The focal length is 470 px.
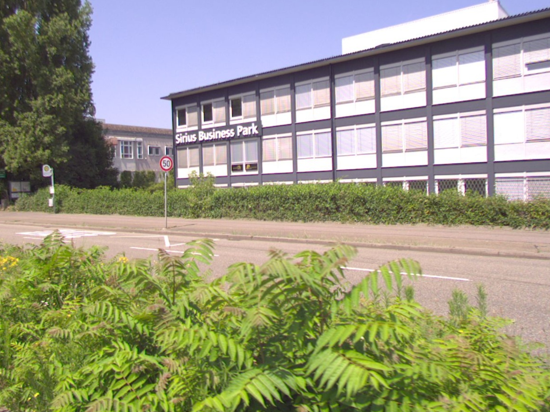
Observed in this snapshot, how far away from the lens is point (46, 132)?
35033 mm

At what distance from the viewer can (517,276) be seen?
8400mm

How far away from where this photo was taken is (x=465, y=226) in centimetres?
1564

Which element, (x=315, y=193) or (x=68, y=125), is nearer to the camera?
(x=315, y=193)

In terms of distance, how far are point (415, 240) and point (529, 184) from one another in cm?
1636

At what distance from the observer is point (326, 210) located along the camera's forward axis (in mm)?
18837

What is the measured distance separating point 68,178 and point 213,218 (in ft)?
68.0

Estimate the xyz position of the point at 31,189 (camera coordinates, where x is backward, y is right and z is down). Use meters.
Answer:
(-39.17, -21.17, -1.40)

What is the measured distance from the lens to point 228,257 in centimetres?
1105

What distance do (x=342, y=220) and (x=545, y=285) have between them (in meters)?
10.7

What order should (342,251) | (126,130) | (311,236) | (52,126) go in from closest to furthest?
1. (342,251)
2. (311,236)
3. (52,126)
4. (126,130)

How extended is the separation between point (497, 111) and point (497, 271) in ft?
68.1

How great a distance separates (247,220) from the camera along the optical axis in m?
20.8

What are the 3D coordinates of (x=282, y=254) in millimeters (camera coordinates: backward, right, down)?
(-11355, 161, 1133)

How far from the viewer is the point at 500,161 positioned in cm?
2691

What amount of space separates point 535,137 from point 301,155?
14.7m

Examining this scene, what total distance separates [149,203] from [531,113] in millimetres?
20926

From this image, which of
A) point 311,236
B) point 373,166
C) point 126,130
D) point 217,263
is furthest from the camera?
point 126,130

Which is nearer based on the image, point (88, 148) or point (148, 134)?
point (88, 148)

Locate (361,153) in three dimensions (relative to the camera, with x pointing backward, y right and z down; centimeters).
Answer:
(-3179, 569, -345)

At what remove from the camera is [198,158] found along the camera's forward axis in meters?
40.3

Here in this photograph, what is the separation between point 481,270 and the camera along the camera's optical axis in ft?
29.4

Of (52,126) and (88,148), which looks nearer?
(52,126)
